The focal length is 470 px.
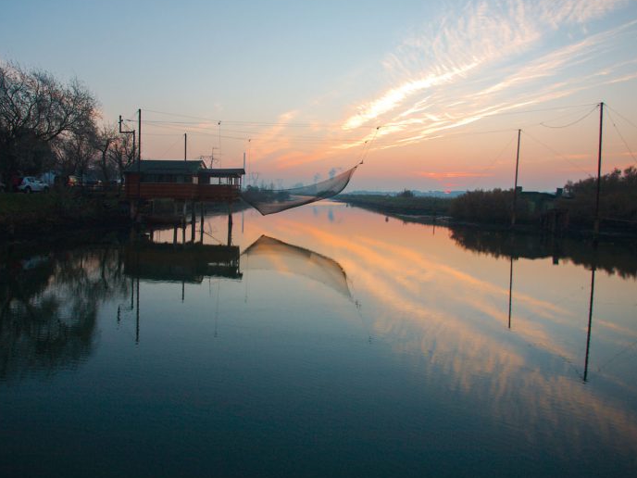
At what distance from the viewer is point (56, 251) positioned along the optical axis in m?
18.4

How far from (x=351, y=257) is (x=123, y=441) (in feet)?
55.6

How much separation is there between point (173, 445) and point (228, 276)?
1020cm

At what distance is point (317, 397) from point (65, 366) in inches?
148

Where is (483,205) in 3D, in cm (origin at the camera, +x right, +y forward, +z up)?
(1481, 4354, 312)

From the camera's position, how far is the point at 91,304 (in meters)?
10.6

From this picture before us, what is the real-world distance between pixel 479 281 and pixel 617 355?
7082 mm

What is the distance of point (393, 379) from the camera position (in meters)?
7.04

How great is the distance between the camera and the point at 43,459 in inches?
177

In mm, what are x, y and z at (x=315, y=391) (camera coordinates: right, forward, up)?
(-60, 6492, -2043)

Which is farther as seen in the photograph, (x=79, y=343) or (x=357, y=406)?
(x=79, y=343)

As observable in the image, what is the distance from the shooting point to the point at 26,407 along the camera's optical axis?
5500 millimetres

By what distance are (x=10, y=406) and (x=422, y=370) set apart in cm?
562

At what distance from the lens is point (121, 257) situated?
17.8m

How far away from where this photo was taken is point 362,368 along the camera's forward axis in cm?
741

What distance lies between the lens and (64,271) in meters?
14.3

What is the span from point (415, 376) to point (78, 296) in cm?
829

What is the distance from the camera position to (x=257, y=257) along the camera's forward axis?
19.9m

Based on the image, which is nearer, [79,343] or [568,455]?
[568,455]

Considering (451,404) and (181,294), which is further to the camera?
(181,294)

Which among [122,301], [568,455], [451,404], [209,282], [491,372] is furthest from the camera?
[209,282]

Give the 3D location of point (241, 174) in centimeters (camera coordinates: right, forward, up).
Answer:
(-489, 2915, 406)

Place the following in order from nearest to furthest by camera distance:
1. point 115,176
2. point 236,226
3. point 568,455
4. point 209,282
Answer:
1. point 568,455
2. point 209,282
3. point 236,226
4. point 115,176
